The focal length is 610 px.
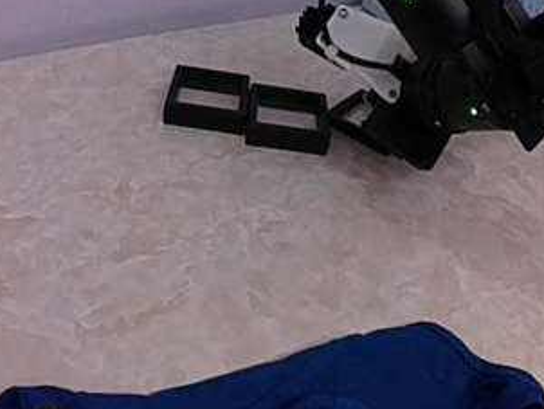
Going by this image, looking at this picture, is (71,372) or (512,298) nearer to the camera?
(71,372)

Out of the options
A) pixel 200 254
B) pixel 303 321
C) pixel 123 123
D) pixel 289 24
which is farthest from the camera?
pixel 289 24

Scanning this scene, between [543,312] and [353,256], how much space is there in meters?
0.143

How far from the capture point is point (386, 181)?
515mm

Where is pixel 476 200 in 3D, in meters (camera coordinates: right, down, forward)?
(0.171, -0.001, 0.512)

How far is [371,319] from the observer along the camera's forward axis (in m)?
0.398

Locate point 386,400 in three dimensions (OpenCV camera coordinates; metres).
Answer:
(0.062, 0.111, 0.339)

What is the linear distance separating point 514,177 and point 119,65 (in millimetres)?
387

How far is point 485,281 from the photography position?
0.438 m

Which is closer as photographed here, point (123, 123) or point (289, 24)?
point (123, 123)

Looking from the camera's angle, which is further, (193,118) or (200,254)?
(193,118)

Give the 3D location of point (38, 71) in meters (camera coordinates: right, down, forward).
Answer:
(-0.221, -0.119, 0.557)

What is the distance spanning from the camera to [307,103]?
1.859 ft

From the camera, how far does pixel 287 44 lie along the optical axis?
0.675 metres

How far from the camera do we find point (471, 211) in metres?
0.500

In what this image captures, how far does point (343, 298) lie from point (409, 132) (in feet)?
0.460

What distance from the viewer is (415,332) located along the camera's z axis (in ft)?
1.203

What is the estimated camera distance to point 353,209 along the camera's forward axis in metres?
0.479

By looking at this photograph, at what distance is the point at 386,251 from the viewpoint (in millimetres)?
449

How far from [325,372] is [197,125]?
26.7 cm

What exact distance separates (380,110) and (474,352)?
0.617 ft

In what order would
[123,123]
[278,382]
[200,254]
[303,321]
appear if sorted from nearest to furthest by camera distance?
[278,382], [303,321], [200,254], [123,123]

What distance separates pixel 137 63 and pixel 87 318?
12.14 inches
